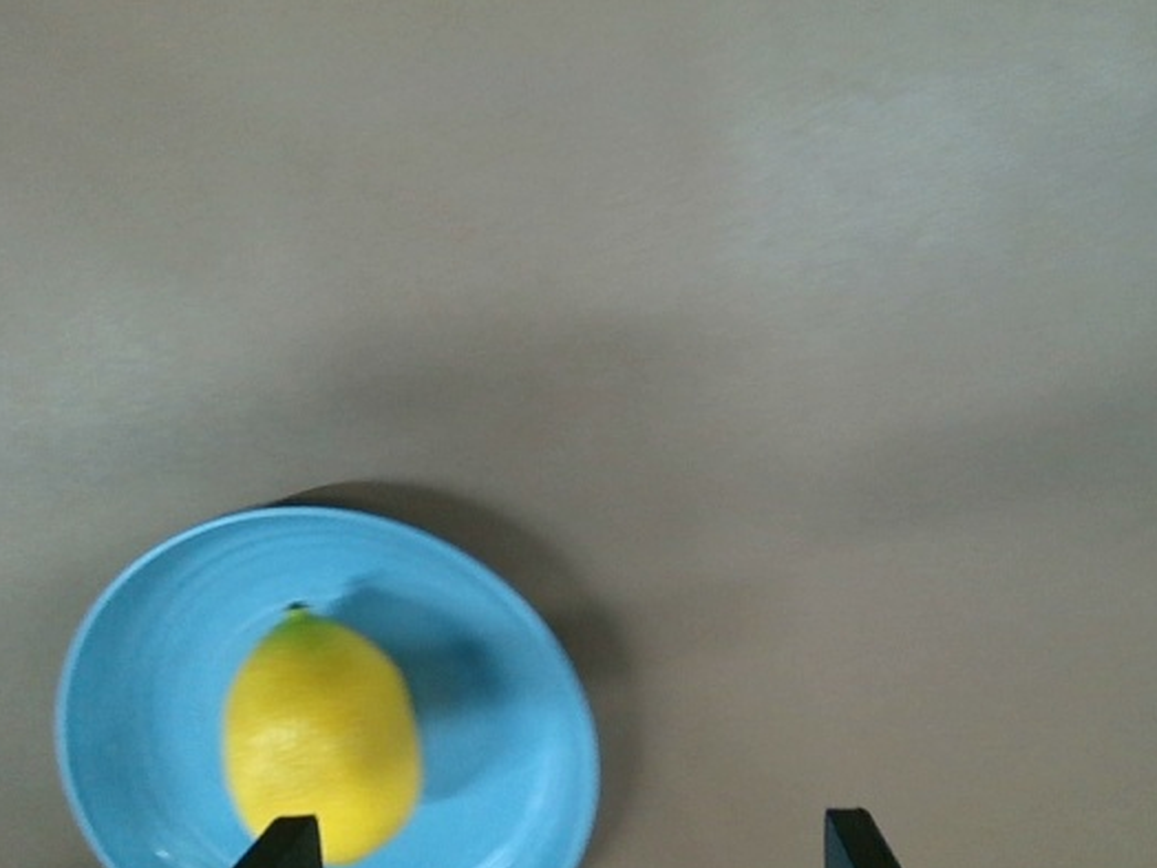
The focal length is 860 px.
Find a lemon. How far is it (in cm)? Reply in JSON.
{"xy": [321, 723], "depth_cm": 27.3}
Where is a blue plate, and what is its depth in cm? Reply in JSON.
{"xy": [491, 844], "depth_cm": 33.8}
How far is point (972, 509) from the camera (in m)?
0.309
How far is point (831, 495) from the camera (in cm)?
30.9
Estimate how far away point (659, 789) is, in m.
0.342
